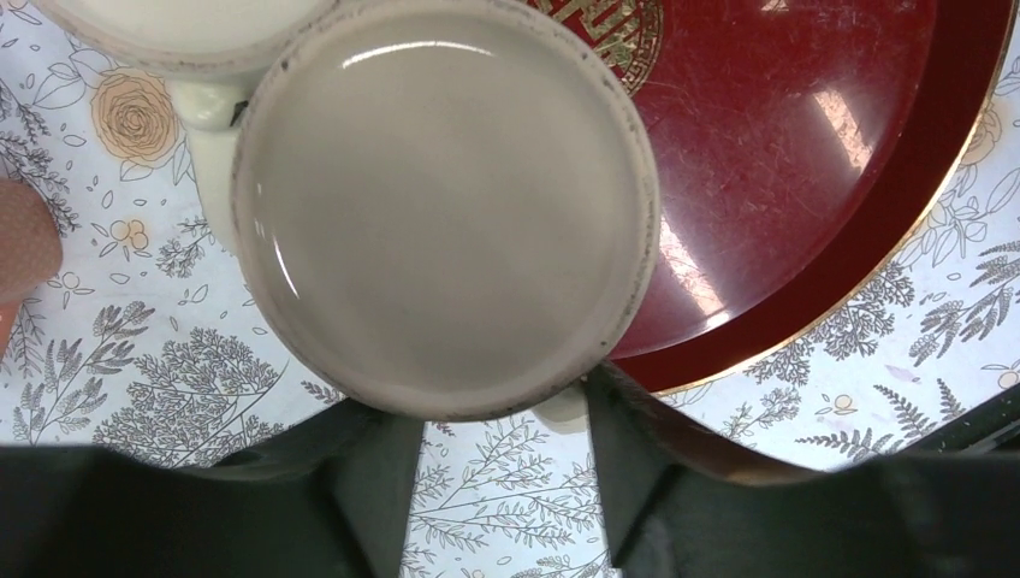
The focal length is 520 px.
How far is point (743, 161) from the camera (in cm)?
21.5
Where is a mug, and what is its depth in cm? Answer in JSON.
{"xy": [430, 181], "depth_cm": 8.5}
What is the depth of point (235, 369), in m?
0.249
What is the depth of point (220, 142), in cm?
11.8
